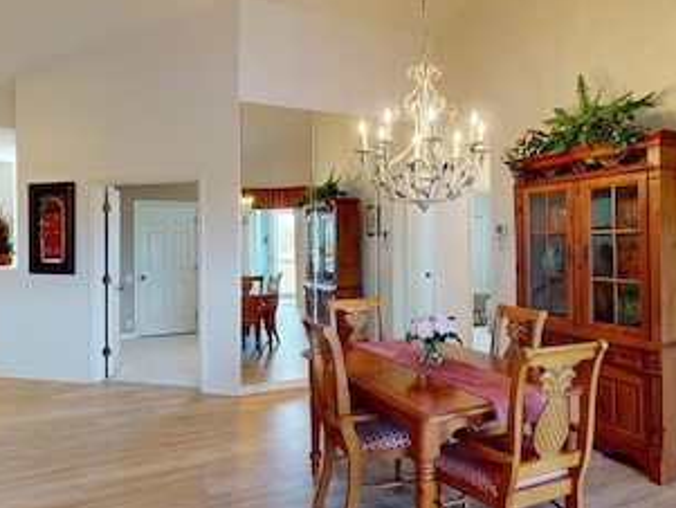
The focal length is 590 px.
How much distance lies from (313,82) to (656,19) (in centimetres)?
314

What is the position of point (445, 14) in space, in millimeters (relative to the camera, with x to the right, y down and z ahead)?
(1123, -2433, 5861)

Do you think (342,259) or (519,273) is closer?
(519,273)

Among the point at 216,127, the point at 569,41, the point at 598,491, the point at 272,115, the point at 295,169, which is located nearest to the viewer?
the point at 598,491

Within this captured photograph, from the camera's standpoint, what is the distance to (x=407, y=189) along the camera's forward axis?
339cm

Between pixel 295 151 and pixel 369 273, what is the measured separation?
95.3 inches

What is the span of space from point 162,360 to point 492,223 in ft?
13.9

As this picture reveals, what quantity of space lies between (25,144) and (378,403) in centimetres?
548

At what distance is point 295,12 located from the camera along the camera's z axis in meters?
5.65

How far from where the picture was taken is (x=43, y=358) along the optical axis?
6.56 m

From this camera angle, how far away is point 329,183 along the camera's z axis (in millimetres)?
7693

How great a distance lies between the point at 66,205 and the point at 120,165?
2.48 feet

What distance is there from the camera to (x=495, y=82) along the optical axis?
5318 millimetres

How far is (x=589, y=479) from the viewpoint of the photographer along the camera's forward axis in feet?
11.2

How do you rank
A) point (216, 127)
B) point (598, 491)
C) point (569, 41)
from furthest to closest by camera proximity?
point (216, 127), point (569, 41), point (598, 491)

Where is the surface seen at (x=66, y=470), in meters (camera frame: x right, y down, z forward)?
(-1.66, 1.35, 3.97)

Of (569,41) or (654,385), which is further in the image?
(569,41)

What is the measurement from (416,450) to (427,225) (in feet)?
14.5

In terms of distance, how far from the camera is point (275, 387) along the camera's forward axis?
583cm

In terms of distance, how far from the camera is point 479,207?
983cm

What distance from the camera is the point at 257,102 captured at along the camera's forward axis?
5556mm

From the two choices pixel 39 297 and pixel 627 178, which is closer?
pixel 627 178

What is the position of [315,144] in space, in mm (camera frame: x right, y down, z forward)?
(-247, -1462, 7966)
